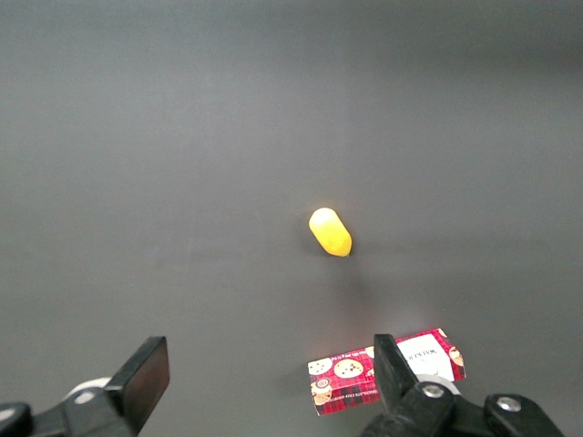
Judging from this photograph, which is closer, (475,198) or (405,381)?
(405,381)

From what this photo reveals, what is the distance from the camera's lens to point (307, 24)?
52.5 centimetres

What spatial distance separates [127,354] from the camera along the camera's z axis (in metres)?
0.656

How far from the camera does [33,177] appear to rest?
0.562 m

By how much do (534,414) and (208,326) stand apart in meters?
0.577

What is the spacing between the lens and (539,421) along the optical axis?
0.085 metres

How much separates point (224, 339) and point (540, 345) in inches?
21.90

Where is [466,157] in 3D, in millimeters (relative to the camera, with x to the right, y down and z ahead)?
(278, -107, 566)

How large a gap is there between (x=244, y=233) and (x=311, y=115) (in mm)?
217

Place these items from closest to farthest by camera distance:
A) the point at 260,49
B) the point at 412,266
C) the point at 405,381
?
the point at 405,381 → the point at 260,49 → the point at 412,266

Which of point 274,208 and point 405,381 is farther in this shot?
point 274,208

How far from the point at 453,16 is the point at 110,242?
64.4 cm

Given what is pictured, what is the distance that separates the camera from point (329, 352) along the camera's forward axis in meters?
0.620

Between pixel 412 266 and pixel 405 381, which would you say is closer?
pixel 405 381

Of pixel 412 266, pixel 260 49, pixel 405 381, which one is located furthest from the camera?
pixel 412 266

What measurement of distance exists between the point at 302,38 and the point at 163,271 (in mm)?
432

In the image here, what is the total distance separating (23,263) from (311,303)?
48.7 centimetres

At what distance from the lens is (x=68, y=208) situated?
572 millimetres

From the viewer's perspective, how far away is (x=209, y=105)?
1.787 ft

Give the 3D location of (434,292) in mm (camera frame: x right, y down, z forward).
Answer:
(240, 119, 603)

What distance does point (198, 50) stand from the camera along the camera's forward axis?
1.739 feet

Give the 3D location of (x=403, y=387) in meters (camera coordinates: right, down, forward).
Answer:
(0.032, 0.049, 0.104)

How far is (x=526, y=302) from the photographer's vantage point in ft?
1.990
